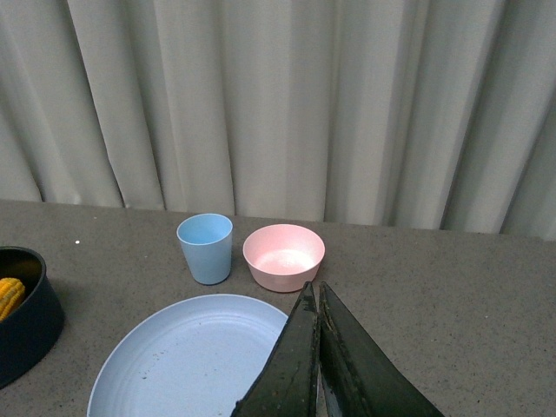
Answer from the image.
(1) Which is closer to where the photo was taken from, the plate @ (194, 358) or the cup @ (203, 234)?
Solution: The plate.
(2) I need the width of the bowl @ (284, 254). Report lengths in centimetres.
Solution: 11.3 centimetres or so.
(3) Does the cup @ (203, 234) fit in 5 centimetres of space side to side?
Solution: No
